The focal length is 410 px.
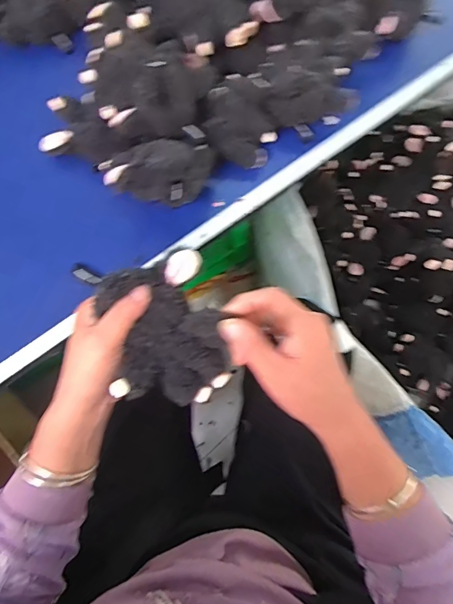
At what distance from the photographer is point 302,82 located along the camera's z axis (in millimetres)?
513

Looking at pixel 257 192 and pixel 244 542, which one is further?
pixel 257 192

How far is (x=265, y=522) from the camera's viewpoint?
52.5cm

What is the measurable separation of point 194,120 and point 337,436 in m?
0.388

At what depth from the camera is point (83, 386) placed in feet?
1.151

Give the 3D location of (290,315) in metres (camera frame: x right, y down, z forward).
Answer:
(0.050, 0.010, 0.326)

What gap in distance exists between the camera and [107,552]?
449 millimetres

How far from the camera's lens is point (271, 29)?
0.551 metres

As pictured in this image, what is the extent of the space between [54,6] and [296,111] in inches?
14.76

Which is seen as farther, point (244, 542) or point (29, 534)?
point (244, 542)

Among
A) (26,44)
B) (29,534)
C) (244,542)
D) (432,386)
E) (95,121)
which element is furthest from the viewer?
(432,386)

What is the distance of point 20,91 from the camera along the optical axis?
25.11 inches

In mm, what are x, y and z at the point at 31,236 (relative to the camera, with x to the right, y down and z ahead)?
(-297, -99, 631)

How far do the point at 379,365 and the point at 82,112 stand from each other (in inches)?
23.86

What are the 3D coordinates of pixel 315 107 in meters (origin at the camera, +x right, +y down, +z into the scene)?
(0.119, -0.259, 0.552)

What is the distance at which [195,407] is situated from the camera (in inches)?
37.14

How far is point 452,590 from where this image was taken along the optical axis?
0.322 m

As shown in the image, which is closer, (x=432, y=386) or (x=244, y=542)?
(x=244, y=542)

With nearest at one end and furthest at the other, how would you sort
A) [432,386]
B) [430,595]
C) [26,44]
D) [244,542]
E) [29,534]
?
[430,595]
[29,534]
[244,542]
[26,44]
[432,386]

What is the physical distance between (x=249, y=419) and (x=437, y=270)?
592 millimetres

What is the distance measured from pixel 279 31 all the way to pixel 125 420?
537mm

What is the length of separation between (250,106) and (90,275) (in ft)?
0.978

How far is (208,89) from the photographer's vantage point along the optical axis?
50.2 cm
